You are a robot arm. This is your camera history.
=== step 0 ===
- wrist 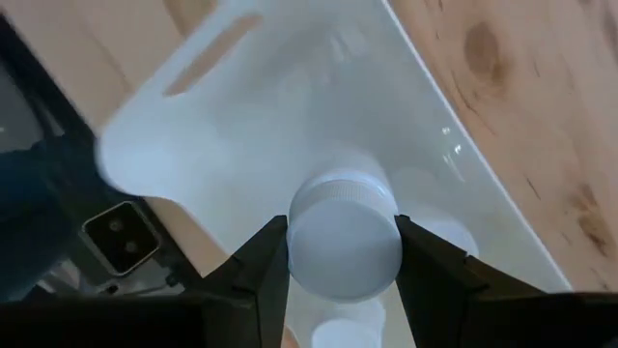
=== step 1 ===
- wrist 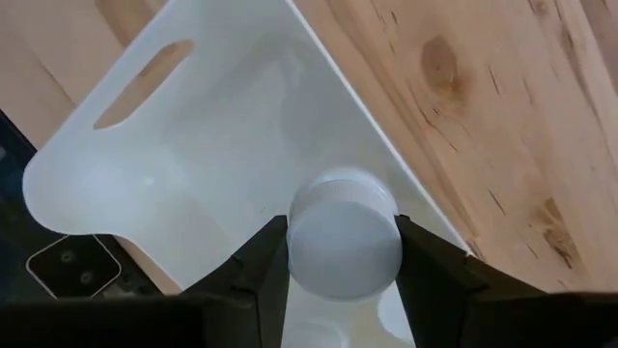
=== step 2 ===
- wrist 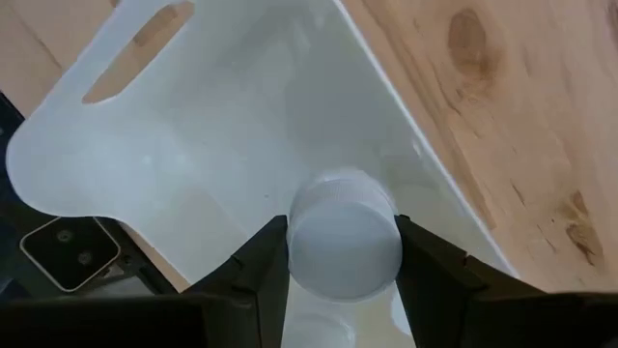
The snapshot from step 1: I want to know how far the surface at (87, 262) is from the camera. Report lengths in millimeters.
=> 207
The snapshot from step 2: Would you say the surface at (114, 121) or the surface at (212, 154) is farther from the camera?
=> surface at (212, 154)
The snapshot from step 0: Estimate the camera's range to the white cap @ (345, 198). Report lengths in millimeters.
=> 89
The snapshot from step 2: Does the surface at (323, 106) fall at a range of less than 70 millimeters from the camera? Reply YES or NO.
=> NO
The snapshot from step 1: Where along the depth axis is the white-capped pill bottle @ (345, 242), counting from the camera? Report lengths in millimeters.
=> 91
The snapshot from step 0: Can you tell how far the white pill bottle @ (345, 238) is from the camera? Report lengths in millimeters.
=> 91
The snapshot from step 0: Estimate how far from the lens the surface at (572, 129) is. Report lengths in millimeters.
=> 173
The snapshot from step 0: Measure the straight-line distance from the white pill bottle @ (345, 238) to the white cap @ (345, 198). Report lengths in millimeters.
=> 12
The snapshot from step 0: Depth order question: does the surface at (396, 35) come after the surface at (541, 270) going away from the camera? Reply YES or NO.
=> NO
